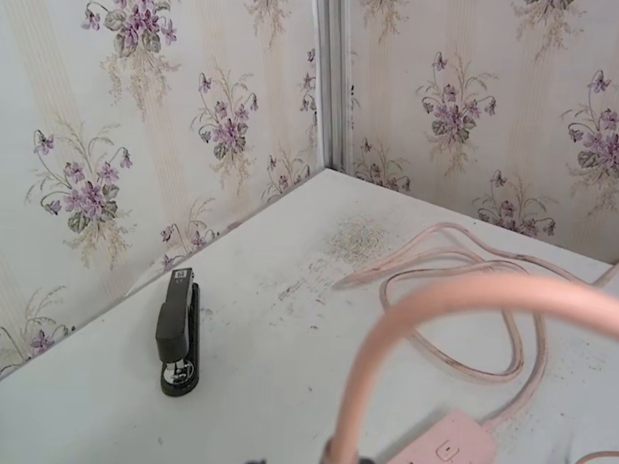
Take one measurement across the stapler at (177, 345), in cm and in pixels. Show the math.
Physical span ≈ 14.2 cm
Edges: (177, 268), (177, 396)
Span in pixels = 396 − 268 = 128 px
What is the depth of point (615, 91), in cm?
58.6
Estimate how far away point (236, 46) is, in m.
0.673
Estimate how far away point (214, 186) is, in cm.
70.8
